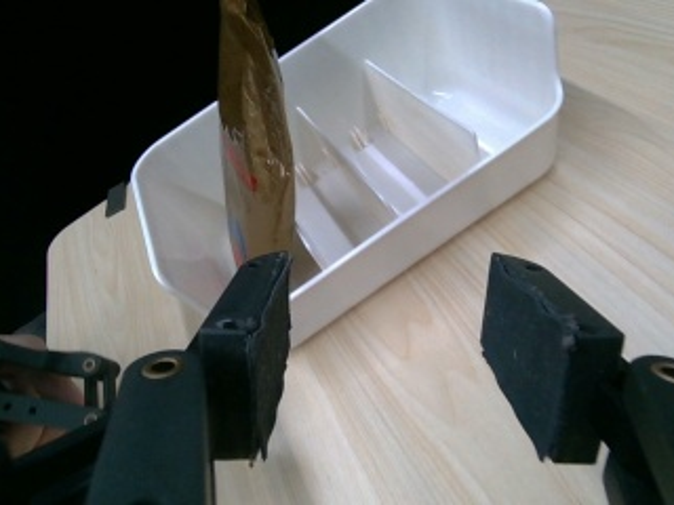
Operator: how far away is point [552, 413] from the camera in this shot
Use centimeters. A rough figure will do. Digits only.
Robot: 7
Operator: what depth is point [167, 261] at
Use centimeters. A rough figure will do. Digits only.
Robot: 24
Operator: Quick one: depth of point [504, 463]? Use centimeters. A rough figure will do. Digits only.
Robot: 20
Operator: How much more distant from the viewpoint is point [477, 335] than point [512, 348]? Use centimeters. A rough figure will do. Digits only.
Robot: 15
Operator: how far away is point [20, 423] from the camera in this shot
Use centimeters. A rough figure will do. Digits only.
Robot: 18
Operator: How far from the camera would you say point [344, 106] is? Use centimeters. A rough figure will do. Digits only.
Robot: 33
